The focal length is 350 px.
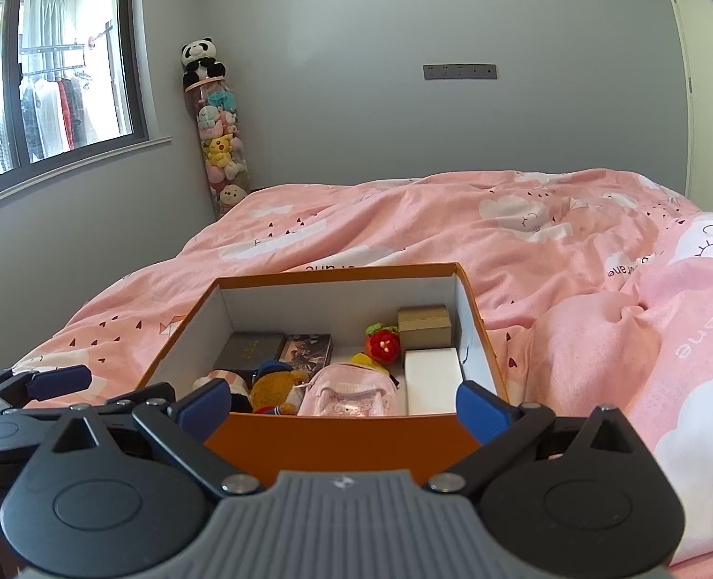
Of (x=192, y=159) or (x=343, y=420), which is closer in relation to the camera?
(x=343, y=420)

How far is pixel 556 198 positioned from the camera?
0.757 m

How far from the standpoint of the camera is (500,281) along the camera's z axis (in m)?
0.493

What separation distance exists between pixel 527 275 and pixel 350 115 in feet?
5.791

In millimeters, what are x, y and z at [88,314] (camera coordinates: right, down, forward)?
(-484, 42, 501)

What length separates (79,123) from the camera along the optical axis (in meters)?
1.272

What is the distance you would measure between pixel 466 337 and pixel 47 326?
4.966 feet

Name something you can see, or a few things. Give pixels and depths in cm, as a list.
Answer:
- orange box (341, 442): 22.4 cm
- red knitted strawberry (382, 343): 38.8 cm
- pink mini backpack (348, 396): 30.4 cm
- picture card (306, 353): 41.5 cm
- white block (433, 379): 35.1 cm
- tan cardboard box (424, 326): 38.2 cm

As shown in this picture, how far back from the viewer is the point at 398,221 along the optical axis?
622 mm

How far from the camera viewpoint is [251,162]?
7.063 ft

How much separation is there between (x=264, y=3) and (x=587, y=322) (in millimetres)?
2420

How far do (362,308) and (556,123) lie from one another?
2007mm

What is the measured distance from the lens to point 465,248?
0.544 meters

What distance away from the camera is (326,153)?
6.743 feet

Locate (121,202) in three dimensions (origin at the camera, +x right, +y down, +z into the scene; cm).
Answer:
(-115.0, -44.1, 141.5)

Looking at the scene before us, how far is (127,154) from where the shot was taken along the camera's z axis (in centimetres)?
142.1

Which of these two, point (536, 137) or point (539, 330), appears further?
point (536, 137)

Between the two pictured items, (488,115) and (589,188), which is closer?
(589,188)
